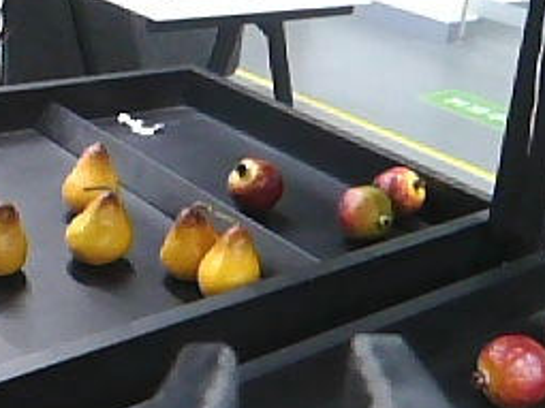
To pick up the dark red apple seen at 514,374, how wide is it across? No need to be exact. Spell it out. Eight centimetres.
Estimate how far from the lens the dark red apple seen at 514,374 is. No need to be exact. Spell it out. One hundred six centimetres.
